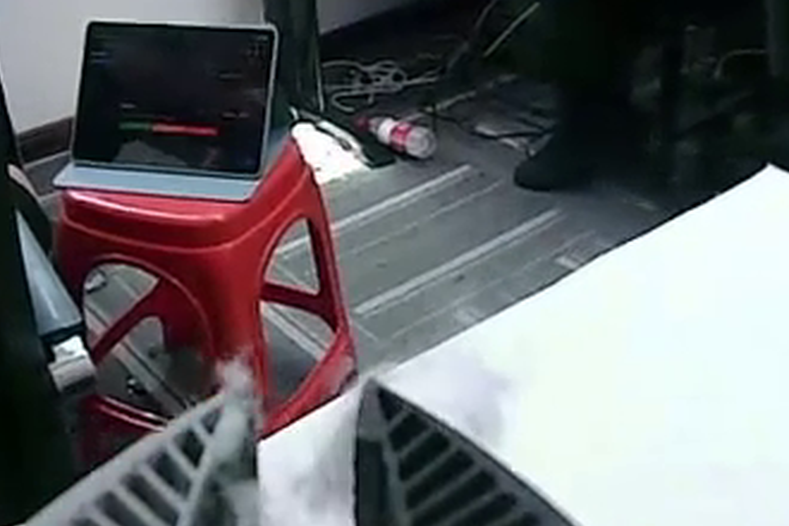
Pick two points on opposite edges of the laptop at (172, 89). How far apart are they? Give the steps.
Physical size ~ 18.9 cm
Opposite edges: (169, 195), (175, 26)
Size in pixels = sqrt((175 - 169)**2 + (195 - 26)**2) = 169 px
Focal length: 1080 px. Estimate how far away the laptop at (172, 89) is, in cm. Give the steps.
Distance = focal length * physical size / size in pixels = 1080 * 18.9 / 169 = 120.8 cm
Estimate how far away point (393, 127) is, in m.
2.074
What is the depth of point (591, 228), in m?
1.840
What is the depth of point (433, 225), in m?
1.855
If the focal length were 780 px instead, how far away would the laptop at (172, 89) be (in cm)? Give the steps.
Distance = focal length * physical size / size in pixels = 780 * 18.9 / 169 = 87.2 cm
